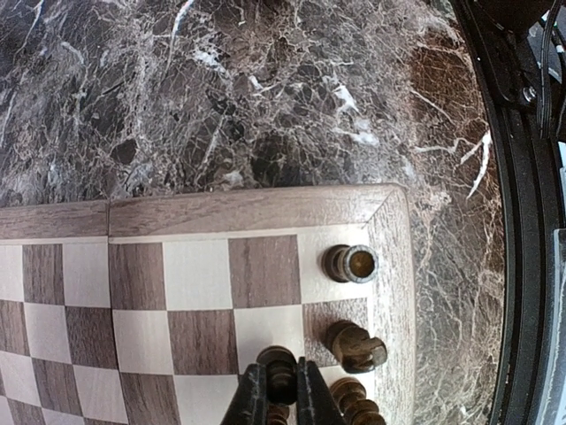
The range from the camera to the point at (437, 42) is 183 millimeters.
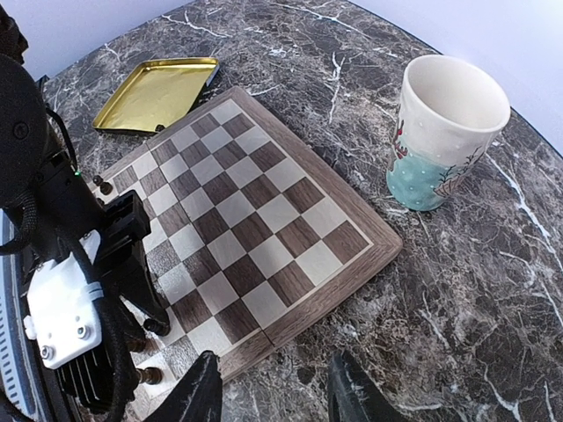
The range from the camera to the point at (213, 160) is 323 millimeters.
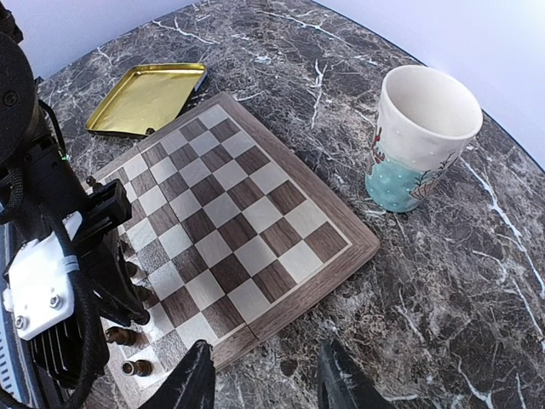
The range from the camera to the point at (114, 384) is 238 millimeters.
